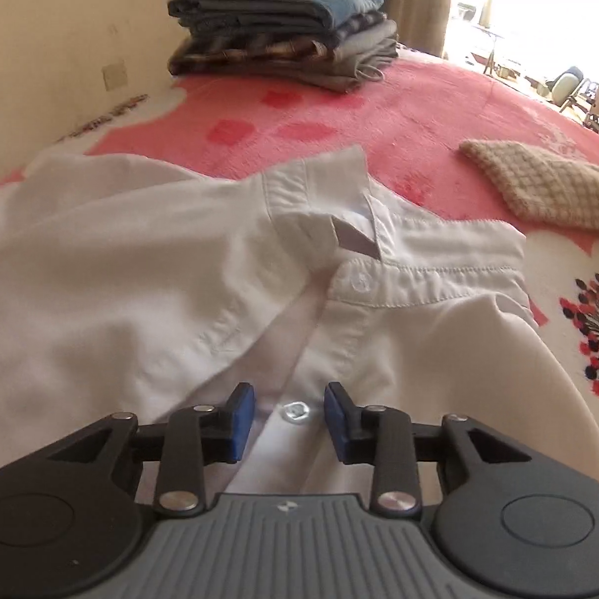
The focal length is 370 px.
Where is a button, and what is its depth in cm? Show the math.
Position in the image: (295, 411)
Edge pixels: (279, 413), (310, 413)
Span in the image = 310 - 279 = 31 px
Real span: about 1.2 cm
Depth = focal length * real span / span in the image = 370 * 1.2 / 31 = 14.3 cm
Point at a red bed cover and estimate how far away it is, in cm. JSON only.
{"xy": [380, 114], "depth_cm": 36.1}
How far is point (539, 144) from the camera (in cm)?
37.4
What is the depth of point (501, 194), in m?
0.279
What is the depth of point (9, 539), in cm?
3.9
